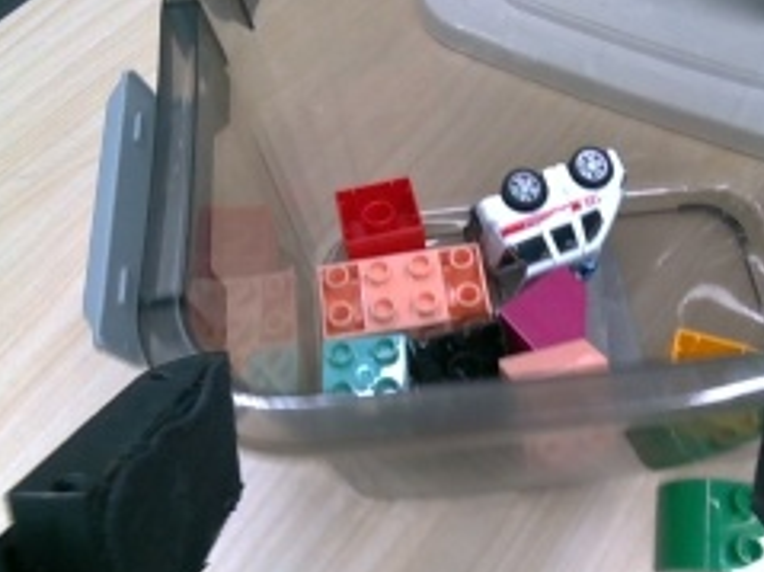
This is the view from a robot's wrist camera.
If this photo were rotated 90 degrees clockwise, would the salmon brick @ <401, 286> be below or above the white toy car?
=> above
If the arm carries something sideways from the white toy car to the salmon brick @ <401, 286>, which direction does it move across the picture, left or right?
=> left
